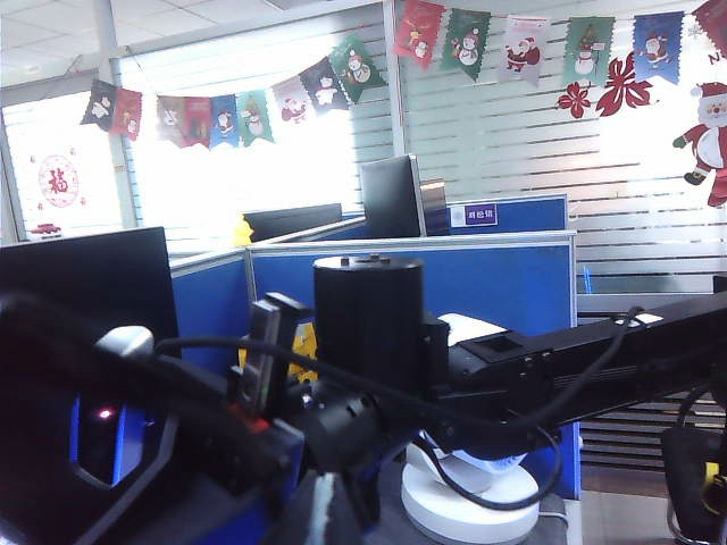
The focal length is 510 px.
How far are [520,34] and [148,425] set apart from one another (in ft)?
6.95

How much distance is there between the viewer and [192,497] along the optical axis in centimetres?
19.3

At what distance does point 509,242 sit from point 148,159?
2.29m

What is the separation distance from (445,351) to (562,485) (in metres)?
0.68

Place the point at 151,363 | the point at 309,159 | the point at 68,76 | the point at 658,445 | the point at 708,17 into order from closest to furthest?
the point at 151,363
the point at 708,17
the point at 658,445
the point at 309,159
the point at 68,76

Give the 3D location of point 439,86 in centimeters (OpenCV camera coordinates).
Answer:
(27.0, -77.1, 212.6)

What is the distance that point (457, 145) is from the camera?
84.31 inches

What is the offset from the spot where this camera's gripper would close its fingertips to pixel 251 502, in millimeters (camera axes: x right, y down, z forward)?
(-34, 44, 90)

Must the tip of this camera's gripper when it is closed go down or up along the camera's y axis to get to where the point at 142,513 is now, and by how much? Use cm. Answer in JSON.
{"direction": "down", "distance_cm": 4.7}

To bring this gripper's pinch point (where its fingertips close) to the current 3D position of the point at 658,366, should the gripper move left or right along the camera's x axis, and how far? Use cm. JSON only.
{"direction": "right", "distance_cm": 18.4}

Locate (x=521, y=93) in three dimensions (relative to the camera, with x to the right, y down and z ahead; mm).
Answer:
(582, -707, 2027)

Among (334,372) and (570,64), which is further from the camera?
(570,64)

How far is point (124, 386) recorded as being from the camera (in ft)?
0.79

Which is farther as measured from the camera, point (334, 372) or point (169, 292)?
point (169, 292)

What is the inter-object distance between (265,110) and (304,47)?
1.087 ft

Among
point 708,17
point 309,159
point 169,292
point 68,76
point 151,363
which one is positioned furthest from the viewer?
point 68,76

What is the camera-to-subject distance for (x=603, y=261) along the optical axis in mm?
2022

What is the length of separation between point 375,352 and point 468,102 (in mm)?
2010

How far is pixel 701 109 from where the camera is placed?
72.34 inches

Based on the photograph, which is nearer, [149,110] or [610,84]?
[610,84]

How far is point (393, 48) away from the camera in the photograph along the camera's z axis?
7.061 ft

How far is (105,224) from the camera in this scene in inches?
107.52

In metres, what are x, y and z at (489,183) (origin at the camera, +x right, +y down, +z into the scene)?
(0.476, -0.373, 2.121)

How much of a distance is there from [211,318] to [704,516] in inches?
48.80

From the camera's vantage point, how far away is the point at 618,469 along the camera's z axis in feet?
6.75

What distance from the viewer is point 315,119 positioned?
2.31m

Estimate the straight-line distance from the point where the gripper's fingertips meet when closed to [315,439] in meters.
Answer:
0.14
